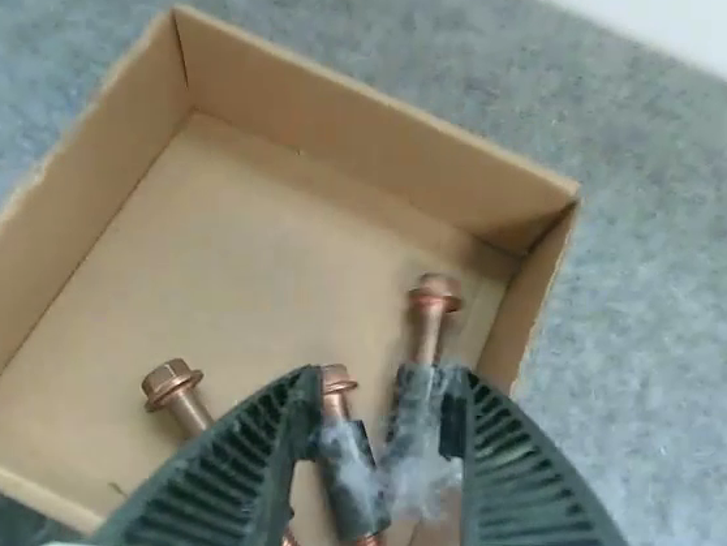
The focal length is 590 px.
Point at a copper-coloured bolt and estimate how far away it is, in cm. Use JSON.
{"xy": [433, 299], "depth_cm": 21.6}
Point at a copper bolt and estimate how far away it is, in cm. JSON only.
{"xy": [170, 383], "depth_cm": 18.7}
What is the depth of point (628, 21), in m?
0.290
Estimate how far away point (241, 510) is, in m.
0.086
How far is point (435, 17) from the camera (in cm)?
28.5
